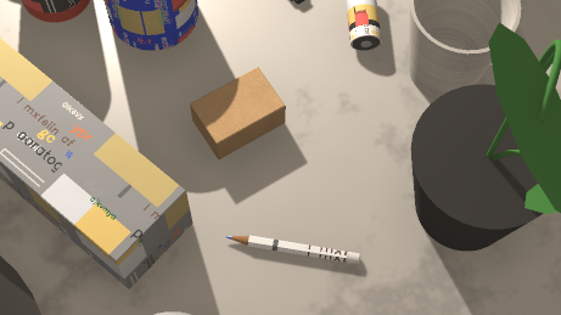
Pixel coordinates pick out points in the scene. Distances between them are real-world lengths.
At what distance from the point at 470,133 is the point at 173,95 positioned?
0.25m

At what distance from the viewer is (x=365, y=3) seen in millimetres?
826

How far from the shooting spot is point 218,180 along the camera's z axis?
2.590ft

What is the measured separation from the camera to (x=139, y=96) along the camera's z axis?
818 mm

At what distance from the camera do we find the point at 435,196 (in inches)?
26.73

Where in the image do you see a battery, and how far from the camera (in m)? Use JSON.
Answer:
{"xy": [363, 17], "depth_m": 0.820}

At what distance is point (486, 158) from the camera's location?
0.69 m

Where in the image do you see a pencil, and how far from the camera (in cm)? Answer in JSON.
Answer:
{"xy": [298, 248], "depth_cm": 75.9}

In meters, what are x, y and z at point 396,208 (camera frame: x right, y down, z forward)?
(0.091, 0.040, 0.782)

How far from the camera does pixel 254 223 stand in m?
0.78

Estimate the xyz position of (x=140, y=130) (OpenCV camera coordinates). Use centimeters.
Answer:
(-11.1, -2.1, 80.6)

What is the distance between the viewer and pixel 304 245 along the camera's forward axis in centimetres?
76.2

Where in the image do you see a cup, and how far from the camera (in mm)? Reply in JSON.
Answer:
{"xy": [458, 21], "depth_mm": 815}

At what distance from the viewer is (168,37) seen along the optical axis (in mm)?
815
